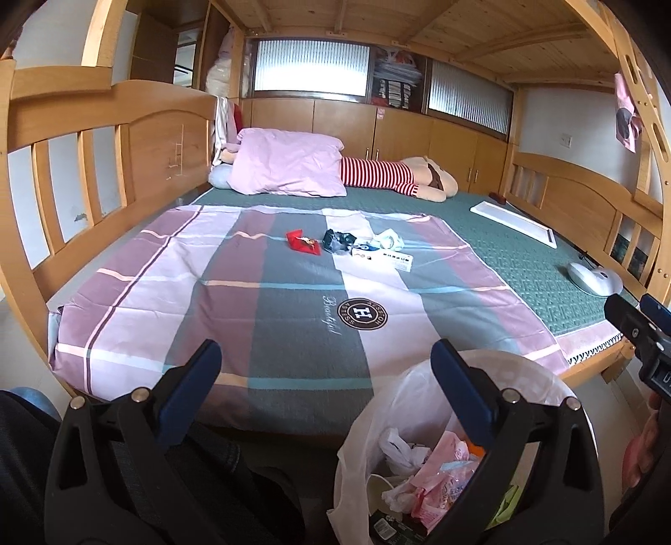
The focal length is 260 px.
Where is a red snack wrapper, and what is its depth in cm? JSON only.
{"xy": [299, 243], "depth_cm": 56.0}
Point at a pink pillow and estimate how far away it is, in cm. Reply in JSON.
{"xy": [276, 161], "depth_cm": 100.0}
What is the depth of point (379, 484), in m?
0.23
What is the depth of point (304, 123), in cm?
136.3
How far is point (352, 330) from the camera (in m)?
0.37
